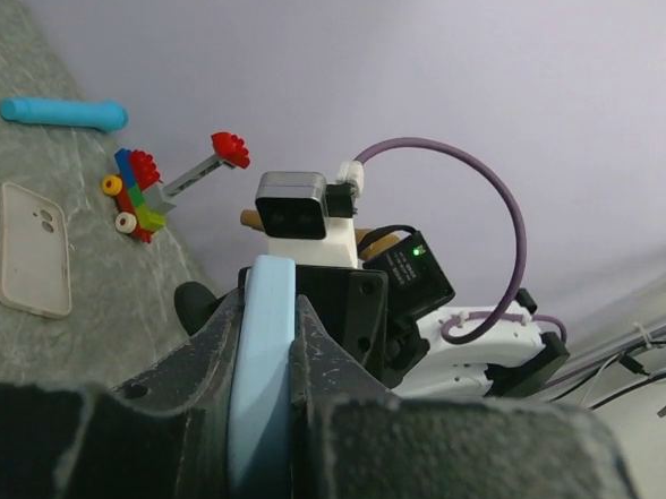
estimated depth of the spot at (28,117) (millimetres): 568
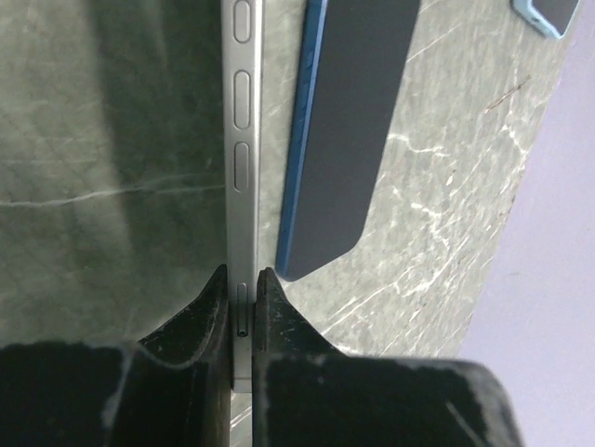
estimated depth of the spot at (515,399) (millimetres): 857
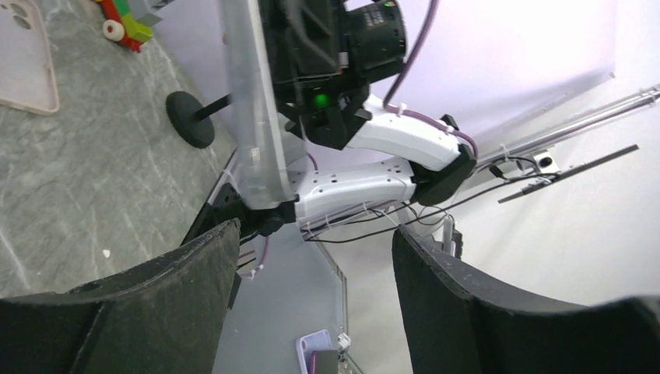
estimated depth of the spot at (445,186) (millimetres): 516
